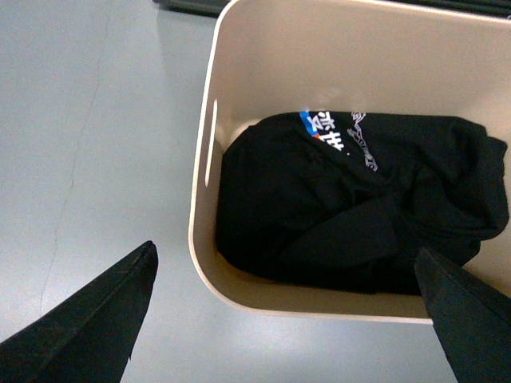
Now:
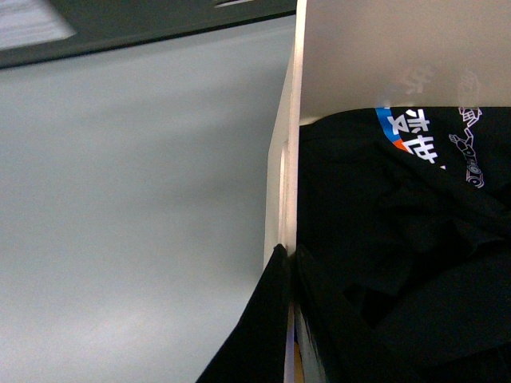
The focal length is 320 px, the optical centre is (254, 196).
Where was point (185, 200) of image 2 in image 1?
[147, 188]
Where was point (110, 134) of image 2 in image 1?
[84, 136]
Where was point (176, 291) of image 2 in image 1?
hidden
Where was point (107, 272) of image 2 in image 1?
[77, 249]
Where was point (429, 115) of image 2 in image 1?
[333, 115]
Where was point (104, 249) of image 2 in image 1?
[75, 230]
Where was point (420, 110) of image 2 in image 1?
[327, 112]
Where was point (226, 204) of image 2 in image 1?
[181, 191]
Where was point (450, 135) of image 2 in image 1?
[348, 129]
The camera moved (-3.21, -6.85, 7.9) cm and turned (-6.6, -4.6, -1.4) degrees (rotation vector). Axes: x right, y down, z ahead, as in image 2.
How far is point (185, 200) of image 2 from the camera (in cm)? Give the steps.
Match in image 1: (147, 188)
Lens distortion: small
Without the rotation = (147, 188) rotated by (6.6, 4.6, 1.4) degrees = (175, 149)
Parallax in y = 149 - 200 = -51 px
Pixels from centre = 149 - 196 = -47 px
Depth = (focal length * move down - pixels from centre * move ahead) / parallax = (320 * (-6.85) - (-47) * 7.9) / (-51) = (-2192 - (-371.3)) / (-51) = -1820.7 / (-51) = 35.7 cm
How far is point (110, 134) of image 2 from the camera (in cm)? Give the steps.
Match in image 1: (84, 136)
Lens distortion: small
Without the rotation = (84, 136) rotated by (6.6, 4.6, 1.4) degrees = (113, 96)
Parallax in y = 96 - 134 = -38 px
Pixels from centre = 96 - 196 = -100 px
Depth = (focal length * move down - pixels from centre * move ahead) / parallax = (320 * (-6.85) - (-100) * 7.9) / (-38) = (-2192 - (-790)) / (-38) = -1402 / (-38) = 36.9 cm
